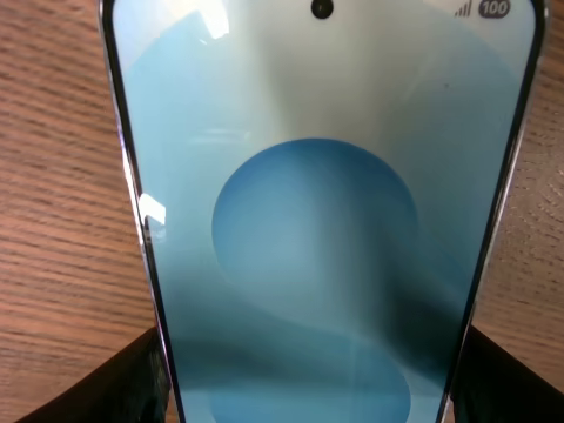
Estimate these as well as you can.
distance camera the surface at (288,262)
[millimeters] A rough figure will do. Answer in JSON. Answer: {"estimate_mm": 76}
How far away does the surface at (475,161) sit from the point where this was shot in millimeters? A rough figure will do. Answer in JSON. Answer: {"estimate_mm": 67}
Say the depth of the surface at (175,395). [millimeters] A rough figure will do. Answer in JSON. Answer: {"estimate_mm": 92}
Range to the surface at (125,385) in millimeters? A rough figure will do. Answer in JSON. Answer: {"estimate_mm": 70}
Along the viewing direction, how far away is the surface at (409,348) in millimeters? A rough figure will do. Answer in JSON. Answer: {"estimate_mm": 83}
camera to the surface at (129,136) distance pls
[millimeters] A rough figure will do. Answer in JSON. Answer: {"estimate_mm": 69}
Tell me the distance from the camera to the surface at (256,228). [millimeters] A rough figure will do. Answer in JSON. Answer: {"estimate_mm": 74}
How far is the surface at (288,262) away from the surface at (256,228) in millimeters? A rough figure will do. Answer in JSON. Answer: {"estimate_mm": 9}
